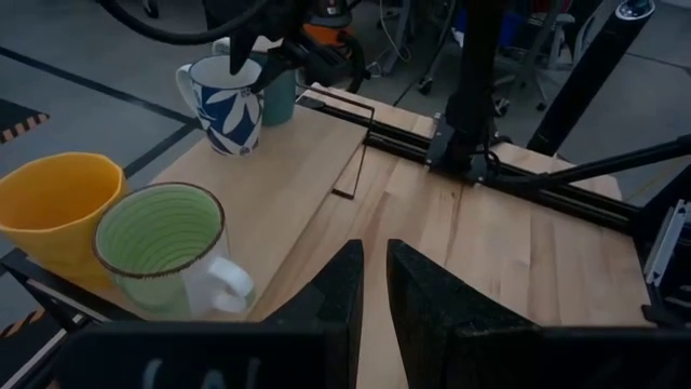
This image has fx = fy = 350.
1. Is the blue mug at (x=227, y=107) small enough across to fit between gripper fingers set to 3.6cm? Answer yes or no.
no
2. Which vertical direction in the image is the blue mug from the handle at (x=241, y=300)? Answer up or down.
up
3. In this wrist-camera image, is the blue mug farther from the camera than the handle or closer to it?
farther
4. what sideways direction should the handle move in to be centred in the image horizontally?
right
